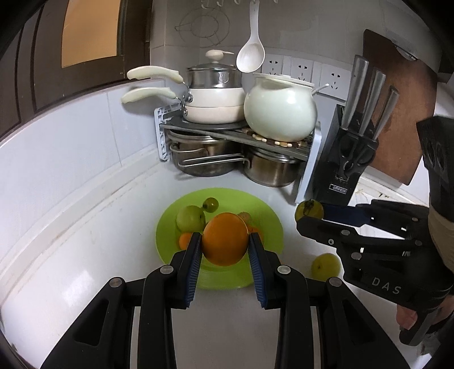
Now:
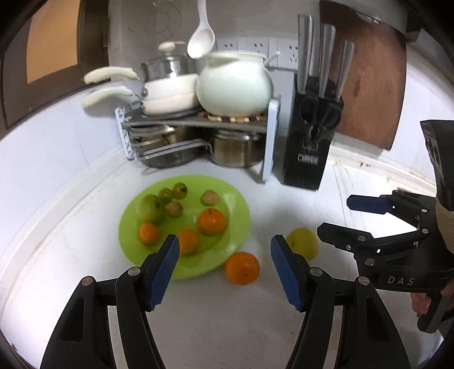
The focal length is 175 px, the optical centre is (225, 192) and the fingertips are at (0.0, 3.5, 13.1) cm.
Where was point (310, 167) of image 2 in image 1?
[339, 195]
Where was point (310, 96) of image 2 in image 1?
[351, 134]
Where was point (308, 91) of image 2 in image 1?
[349, 128]
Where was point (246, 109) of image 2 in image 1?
[290, 134]
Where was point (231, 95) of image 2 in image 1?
[278, 120]
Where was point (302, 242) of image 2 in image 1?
[326, 266]
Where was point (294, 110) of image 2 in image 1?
[333, 143]
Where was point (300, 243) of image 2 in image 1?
[324, 266]
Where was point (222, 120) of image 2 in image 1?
[266, 142]
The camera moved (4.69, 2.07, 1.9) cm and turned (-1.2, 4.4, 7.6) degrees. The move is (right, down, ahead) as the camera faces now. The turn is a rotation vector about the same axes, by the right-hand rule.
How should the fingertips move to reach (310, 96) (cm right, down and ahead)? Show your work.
Same point in image 1: (351, 134)
Lens distortion: noticeable, but triangulation still works here
Without the rotation = (351, 134) rotated by (1.2, -4.4, -7.6) degrees = (324, 118)
Parallax in y = 118 - 96 = 22 px
Pixels from centre = 118 - 192 = -74 px
Depth = (focal length × move down - pixels from centre × move ahead) / parallax = (175 × 2.07 - (-74) × 1.9) / 22 = (362.25 - (-140.6)) / 22 = 502.85 / 22 = 22.9 cm
Right of the camera ≈ 13.9 cm
Down from the camera ≈ -15.7 cm
Offset = (right, down, depth) - fingertips = (13.9, -15.7, 22.9) - (0.0, 3.5, 13.1) = (13.9, -19.2, 9.8) cm
Between the fingers? no
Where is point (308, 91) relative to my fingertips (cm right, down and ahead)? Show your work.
Same point in image 1: (349, 128)
Lens distortion: noticeable, but triangulation still works here
Without the rotation = (349, 128) rotated by (1.2, -4.4, -7.6) degrees = (322, 113)
Parallax in y = 113 - 91 = 22 px
Pixels from centre = 113 - 192 = -79 px
Depth = (focal length × move down - pixels from centre × move ahead) / parallax = (175 × 2.07 - (-79) × 1.9) / 22 = (362.25 - (-150.1)) / 22 = 512.35 / 22 = 23.3 cm
Right of the camera ≈ 13.9 cm
Down from the camera ≈ -16.9 cm
Offset = (right, down, depth) - fingertips = (13.9, -16.9, 23.3) - (0.0, 3.5, 13.1) = (13.9, -20.4, 10.2) cm
Between the fingers? no
